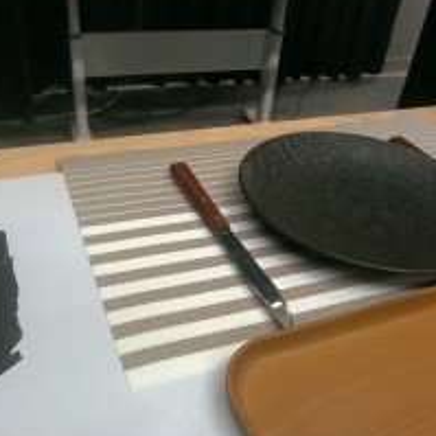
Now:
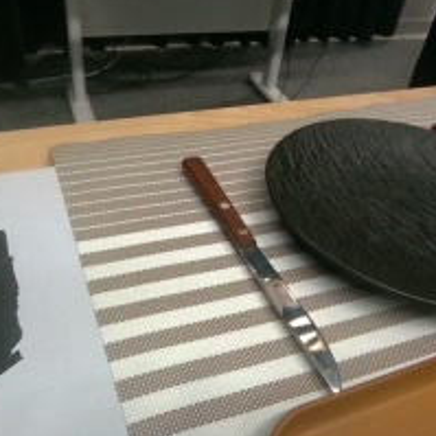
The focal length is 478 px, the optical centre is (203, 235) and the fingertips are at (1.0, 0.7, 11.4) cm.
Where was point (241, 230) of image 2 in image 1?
[217, 217]
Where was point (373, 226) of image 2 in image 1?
[330, 215]
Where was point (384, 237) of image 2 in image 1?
[338, 223]
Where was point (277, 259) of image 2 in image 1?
[247, 240]
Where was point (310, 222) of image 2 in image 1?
[276, 211]
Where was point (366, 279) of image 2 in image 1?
[325, 252]
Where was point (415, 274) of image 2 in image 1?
[365, 249]
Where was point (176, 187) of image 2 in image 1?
[164, 187]
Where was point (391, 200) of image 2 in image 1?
[346, 195]
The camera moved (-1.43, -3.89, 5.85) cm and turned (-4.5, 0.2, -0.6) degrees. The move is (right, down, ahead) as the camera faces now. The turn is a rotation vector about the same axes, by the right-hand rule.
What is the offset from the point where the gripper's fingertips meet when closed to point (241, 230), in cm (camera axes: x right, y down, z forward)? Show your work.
In image 1: (217, 217)
Lens distortion: small
Without the rotation = (217, 217) rotated by (4.5, -0.2, 0.6) degrees = (216, 179)
Parallax in y = 179 − 230 = -51 px
Pixels from centre = 179 − 235 = -56 px
Depth = (focal length × move down − pixels from centre × move ahead) / parallax = (478 × (-3.89) − (-56) × 5.85) / (-51) = (-1859.42 − (-327.6)) / (-51) = -1531.82 / (-51) = 30.0 cm
Right of the camera = (x − centre x) × depth / focal length = (241 − 203) × 30.0 / 478 = 2.4 cm
Down from the camera = (y − centre y) × depth / focal length = (230 − 235) × 30.0 / 478 = -0.3 cm
Offset = (right, down, depth) − fingertips = (2.4, -0.3, 30.0) − (1.0, 0.7, 11.4) = (1.4, -1.0, 18.6) cm
Between the fingers? no
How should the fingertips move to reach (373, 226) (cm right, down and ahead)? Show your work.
In image 1: (330, 215)
Lens distortion: small
Without the rotation = (330, 215) rotated by (4.5, -0.2, 0.6) degrees = (329, 179)
Parallax in y = 179 − 226 = -47 px
Pixels from centre = 179 − 235 = -56 px
Depth = (focal length × move down − pixels from centre × move ahead) / parallax = (478 × (-3.89) − (-56) × 5.85) / (-47) = (-1859.42 − (-327.6)) / (-47) = -1531.82 / (-47) = 32.6 cm
Right of the camera = (x − centre x) × depth / focal length = (373 − 203) × 32.6 / 478 = 11.6 cm
Down from the camera = (y − centre y) × depth / focal length = (226 − 235) × 32.6 / 478 = -0.6 cm
Offset = (right, down, depth) − fingertips = (11.6, -0.6, 32.6) − (1.0, 0.7, 11.4) = (10.6, -1.3, 21.2) cm
Between the fingers? no
